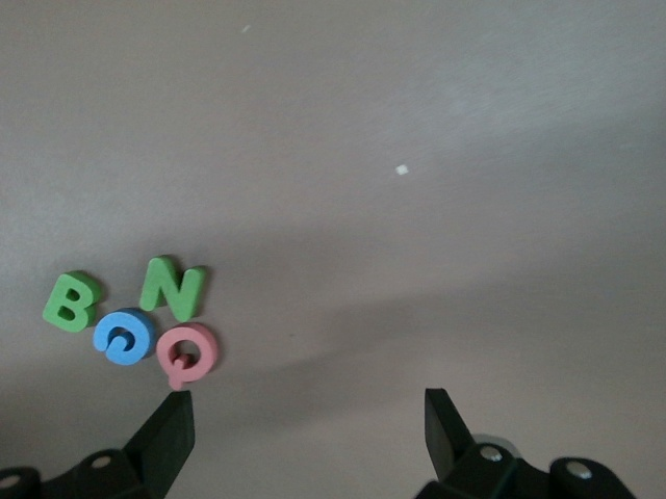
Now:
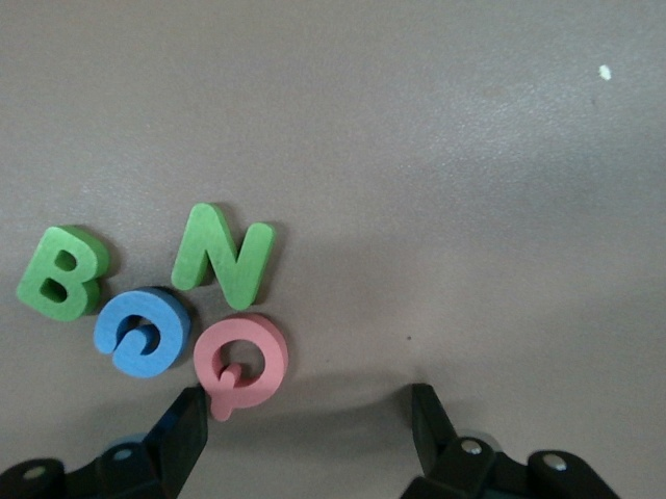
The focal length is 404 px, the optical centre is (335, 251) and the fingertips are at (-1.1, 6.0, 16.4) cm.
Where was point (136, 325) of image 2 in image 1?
[119, 333]
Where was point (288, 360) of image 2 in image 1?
[218, 350]
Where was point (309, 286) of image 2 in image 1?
[229, 305]
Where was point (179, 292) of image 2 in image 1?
[145, 311]
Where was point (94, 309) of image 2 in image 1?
[92, 323]
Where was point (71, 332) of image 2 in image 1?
[79, 338]
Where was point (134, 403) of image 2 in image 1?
[122, 381]
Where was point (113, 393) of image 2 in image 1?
[108, 375]
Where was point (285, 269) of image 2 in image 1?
[213, 295]
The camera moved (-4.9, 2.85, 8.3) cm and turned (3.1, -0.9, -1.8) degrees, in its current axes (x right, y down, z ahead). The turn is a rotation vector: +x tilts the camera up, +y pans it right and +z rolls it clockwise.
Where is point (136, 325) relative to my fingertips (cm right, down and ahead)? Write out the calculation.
Same point in image 1: (119, 333)
Lens distortion: small
With the camera's turn undone = (119, 333) rotated by (-3.1, 0.9, 1.8) degrees = (122, 348)
Parallax in y = 348 - 325 = 23 px
Pixels from centre = 348 - 251 = 97 px
Depth = (focal length · move down - pixels from centre · move ahead) / parallax = (404 · 2.85 - 97 · 8.3) / 23 = (1151.4 - 805.1) / 23 = 346.3 / 23 = 15.1 cm
Right of the camera = (x - centre x) · depth / focal length = (136 - 335) · 15.1 / 404 = -7.4 cm
Down from the camera = (y - centre y) · depth / focal length = (325 - 251) · 15.1 / 404 = 2.8 cm
Offset = (right, down, depth) - fingertips = (-7.4, 2.8, 15.1) - (-1.1, 6.0, 16.4) = (-6.3, -3.2, -1.3) cm
Would closing now pinch that exact spot? no
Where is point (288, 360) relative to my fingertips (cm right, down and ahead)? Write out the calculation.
Same point in image 1: (218, 350)
Lens distortion: small
With the camera's turn undone = (218, 350) rotated by (-3.1, 0.9, 1.8) degrees = (220, 369)
Parallax in x = 220 - 288 = -68 px
Pixels from centre = 220 - 335 = -115 px
Depth = (focal length · move right - pixels from centre · move ahead) / parallax = (404 · (-4.9) - (-115) · 8.3) / (-68) = (-1979.6 - (-954.5)) / (-68) = -1025.1 / (-68) = 15.1 cm
Right of the camera = (x - centre x) · depth / focal length = (288 - 335) · 15.1 / 404 = -1.8 cm
Down from the camera = (y - centre y) · depth / focal length = (360 - 251) · 15.1 / 404 = 4.1 cm
Offset = (right, down, depth) - fingertips = (-1.8, 4.1, 15.1) - (-1.1, 6.0, 16.4) = (-0.7, -1.9, -1.3) cm
Would closing now pinch that exact spot? no
